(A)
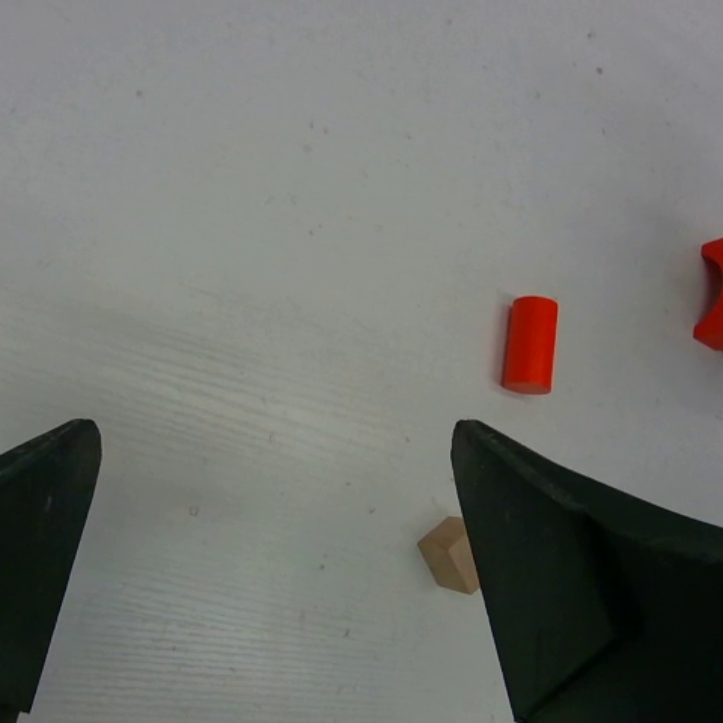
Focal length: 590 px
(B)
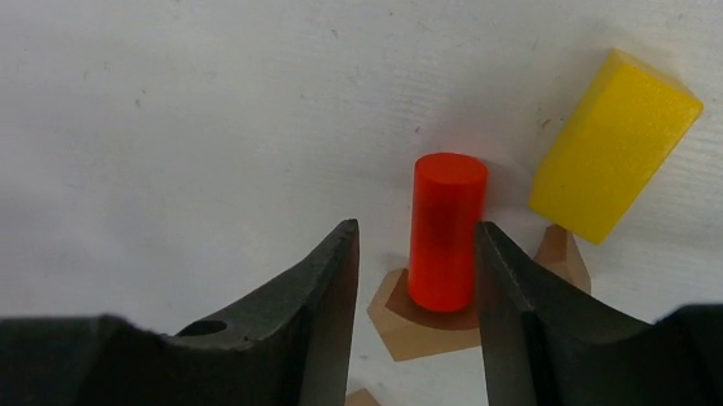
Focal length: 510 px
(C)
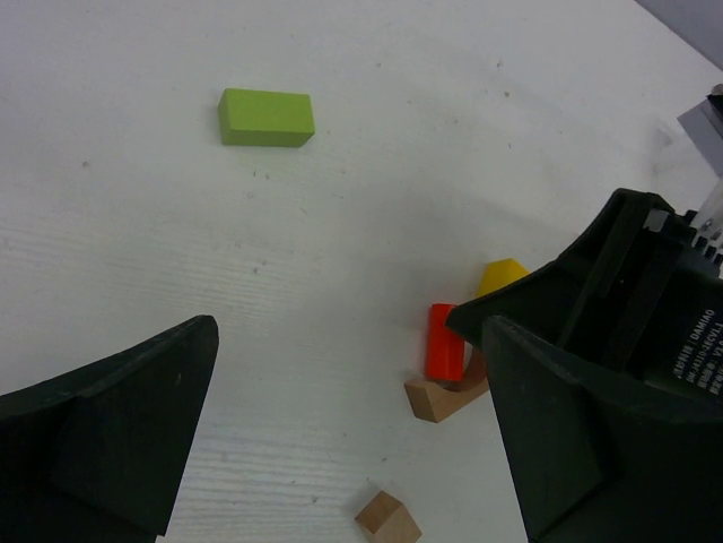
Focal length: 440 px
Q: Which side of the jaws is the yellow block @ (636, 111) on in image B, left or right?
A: right
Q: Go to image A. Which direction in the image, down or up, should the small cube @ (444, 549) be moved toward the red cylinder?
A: up
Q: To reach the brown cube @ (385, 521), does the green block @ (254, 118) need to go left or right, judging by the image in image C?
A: right
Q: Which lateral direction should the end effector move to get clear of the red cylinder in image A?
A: left
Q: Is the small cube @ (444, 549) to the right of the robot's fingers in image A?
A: Yes.
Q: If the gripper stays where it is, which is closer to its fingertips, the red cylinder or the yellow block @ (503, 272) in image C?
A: red cylinder
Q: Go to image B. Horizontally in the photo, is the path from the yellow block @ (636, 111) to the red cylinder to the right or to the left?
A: left
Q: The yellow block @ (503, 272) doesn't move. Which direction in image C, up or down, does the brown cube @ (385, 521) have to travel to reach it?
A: up
